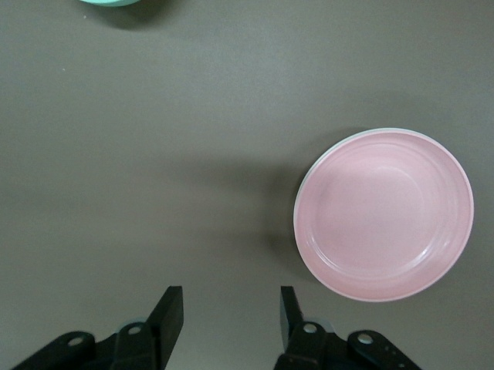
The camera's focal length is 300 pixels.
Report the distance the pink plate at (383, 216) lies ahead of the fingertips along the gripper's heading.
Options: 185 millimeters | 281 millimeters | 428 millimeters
185 millimeters
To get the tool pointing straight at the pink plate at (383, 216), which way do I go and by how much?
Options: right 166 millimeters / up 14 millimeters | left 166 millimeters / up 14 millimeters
right 166 millimeters / up 14 millimeters
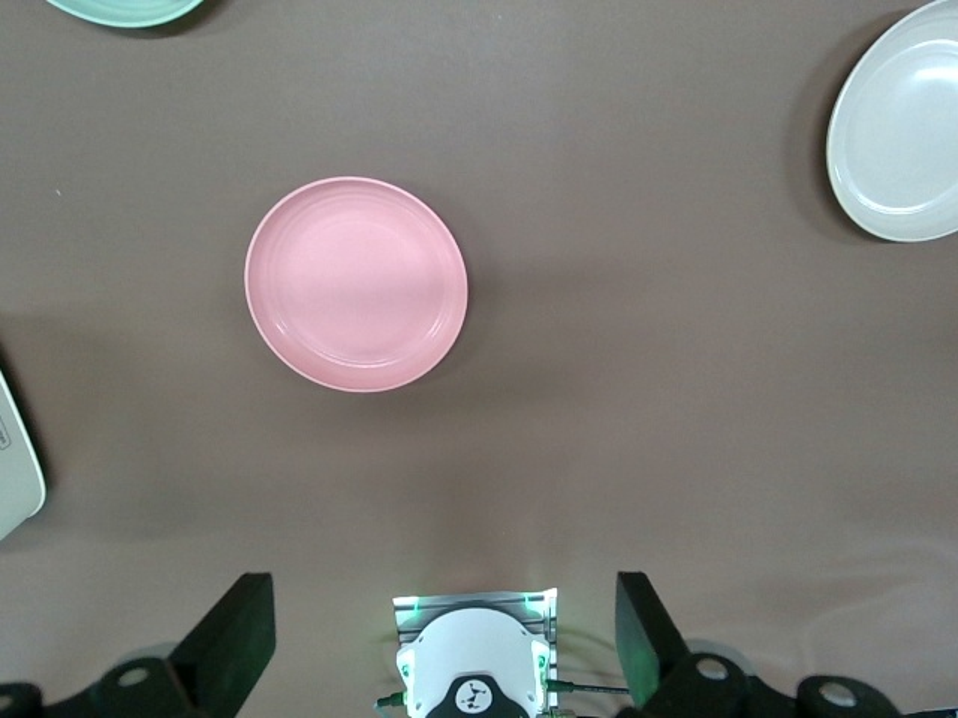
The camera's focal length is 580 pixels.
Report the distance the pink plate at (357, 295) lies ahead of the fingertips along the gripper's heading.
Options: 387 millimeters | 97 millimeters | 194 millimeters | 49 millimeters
387 millimeters
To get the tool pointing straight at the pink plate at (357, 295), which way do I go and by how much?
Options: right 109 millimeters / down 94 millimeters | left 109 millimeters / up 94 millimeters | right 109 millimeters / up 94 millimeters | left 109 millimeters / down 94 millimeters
left 109 millimeters / up 94 millimeters
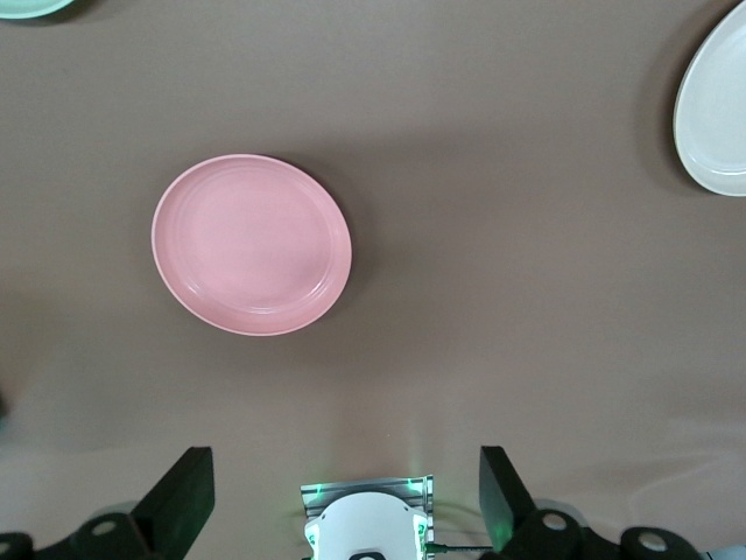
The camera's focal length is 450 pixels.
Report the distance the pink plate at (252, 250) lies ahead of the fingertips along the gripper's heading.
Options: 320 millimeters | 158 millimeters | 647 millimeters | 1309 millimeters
320 millimeters
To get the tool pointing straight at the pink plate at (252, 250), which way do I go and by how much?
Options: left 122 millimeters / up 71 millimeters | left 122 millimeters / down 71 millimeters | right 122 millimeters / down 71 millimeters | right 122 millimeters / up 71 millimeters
left 122 millimeters / up 71 millimeters
